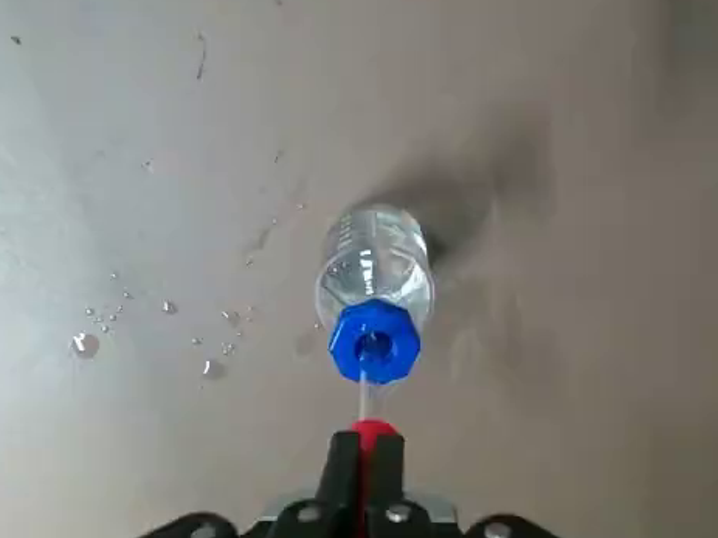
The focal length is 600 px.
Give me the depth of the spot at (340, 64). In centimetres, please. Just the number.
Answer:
30
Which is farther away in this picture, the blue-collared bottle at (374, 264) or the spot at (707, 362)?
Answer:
spot at (707, 362)
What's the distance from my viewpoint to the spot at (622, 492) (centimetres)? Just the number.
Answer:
41
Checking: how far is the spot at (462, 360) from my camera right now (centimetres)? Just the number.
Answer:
37
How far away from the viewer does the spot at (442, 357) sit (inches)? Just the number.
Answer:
14
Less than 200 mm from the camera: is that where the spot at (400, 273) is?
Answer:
no
